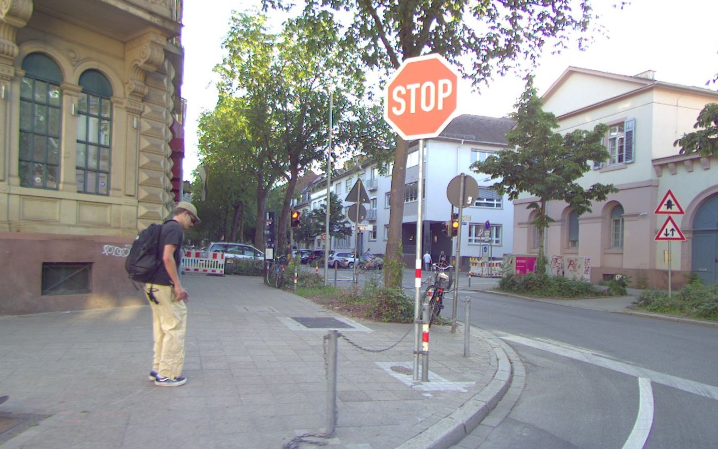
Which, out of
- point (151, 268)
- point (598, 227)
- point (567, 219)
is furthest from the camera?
point (567, 219)

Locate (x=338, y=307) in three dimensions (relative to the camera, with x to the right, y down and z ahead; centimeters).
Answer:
(-43, 162, 996)

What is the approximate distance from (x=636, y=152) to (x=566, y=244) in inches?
228

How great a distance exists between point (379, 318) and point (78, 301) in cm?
540

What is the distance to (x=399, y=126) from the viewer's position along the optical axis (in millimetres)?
5705

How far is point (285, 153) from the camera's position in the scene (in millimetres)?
29125

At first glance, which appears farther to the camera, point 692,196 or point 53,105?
point 692,196

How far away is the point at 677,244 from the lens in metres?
21.2

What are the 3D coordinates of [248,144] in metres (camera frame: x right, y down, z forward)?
(-6.45, -4.46, 28.64)

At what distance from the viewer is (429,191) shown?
41.4 m

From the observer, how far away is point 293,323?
7659mm

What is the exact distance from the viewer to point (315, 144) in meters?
28.1

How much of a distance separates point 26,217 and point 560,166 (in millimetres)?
16688

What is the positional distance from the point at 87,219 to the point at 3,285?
1754 millimetres

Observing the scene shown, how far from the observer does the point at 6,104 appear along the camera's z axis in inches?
309

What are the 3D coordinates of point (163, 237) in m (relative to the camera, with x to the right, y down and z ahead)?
(-1.78, 0.12, 4.41)

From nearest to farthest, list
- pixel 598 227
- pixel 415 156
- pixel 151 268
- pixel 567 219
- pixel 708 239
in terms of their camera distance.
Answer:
pixel 151 268 → pixel 708 239 → pixel 598 227 → pixel 567 219 → pixel 415 156

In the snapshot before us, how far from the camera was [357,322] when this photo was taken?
8339 mm

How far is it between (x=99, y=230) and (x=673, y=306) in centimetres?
1457

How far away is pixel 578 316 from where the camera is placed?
1161 centimetres

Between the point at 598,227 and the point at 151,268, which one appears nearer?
the point at 151,268

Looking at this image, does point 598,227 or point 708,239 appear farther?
point 598,227

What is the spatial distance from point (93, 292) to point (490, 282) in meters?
17.1
